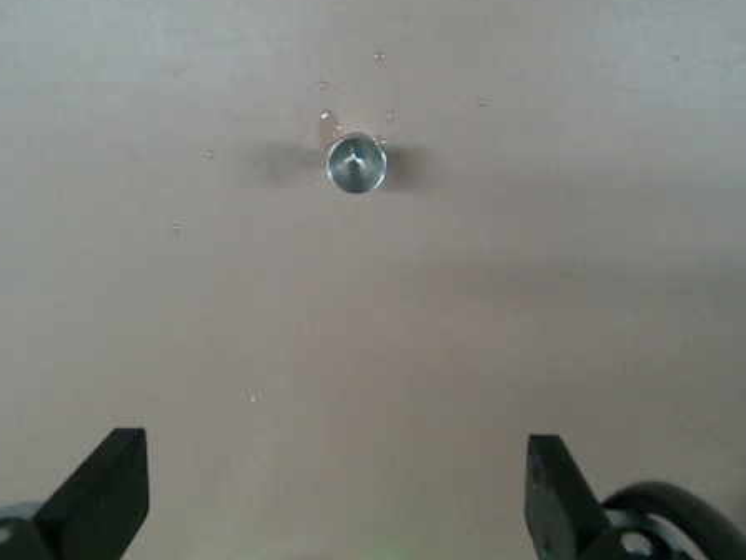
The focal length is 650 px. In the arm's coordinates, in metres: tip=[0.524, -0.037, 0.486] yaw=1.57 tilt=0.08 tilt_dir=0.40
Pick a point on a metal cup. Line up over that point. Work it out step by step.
Metal cup: at (357, 164)
Where the gripper would land: (352, 203)
Offset right in the picture ≈ 0.006 m
Offset up in the picture ≈ 0.048 m
Picture right, in the arm's axes = (cos(yaw), sin(yaw)) = (cos(1.57), sin(1.57)) = (0.001, 1.000)
Picture up, in the arm's axes = (-sin(yaw), cos(yaw)) = (-1.000, 0.001)
Move = offset right * picture right + offset up * picture up = 0.006 * (0.001, 1.000) + 0.048 * (-1.000, 0.001) = (-0.048, 0.006) m
New position = tip + move = (0.524, -0.037) + (-0.048, 0.006) = (0.476, -0.031) m
Length of the move = sqrt((-0.048)^2 + 0.006^2) = 0.048 m
Lined up to begin with (within 0.02 m)? 0.048 >= 0.02, so no
